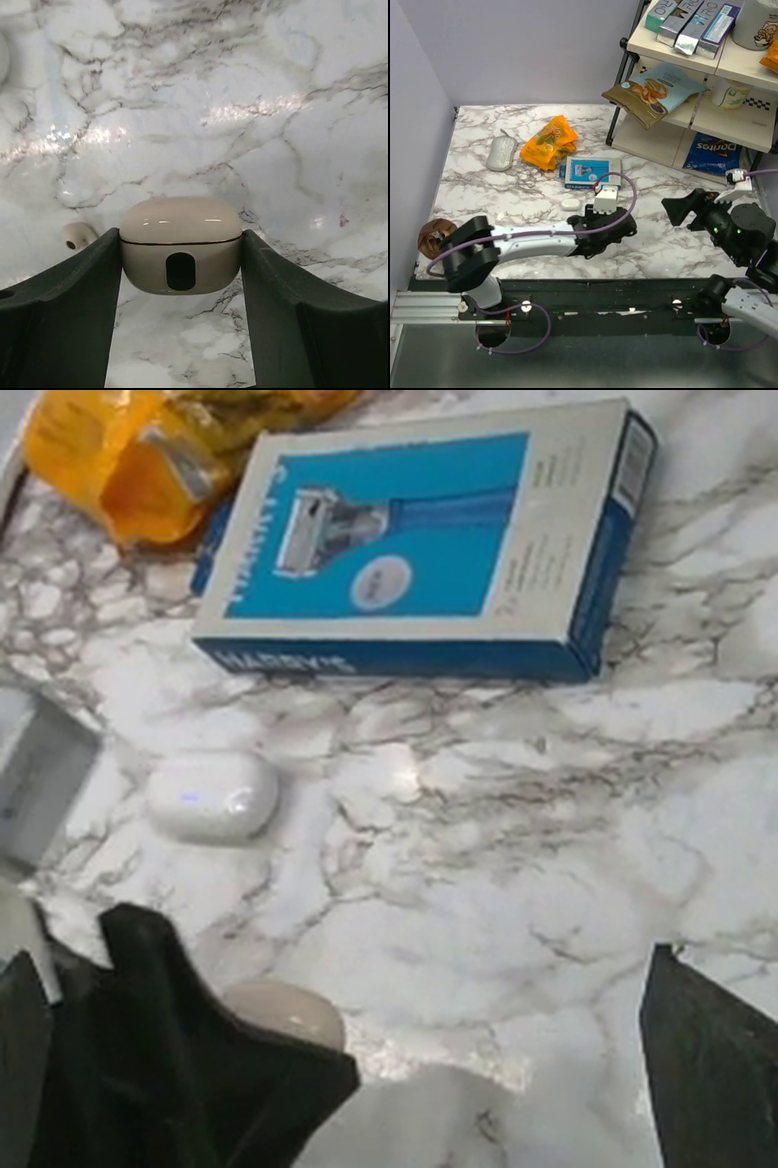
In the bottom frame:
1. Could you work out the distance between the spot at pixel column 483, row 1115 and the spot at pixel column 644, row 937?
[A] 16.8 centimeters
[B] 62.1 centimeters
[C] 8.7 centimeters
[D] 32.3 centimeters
C
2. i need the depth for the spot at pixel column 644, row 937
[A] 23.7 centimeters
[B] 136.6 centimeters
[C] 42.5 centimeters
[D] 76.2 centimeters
C
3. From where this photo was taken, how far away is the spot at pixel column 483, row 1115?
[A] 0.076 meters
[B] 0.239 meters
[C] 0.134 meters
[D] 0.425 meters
D
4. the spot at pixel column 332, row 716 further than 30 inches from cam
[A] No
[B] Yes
A
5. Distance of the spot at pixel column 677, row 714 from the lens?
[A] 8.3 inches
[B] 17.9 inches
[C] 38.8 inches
B
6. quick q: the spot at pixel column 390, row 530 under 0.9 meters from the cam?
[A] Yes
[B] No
A
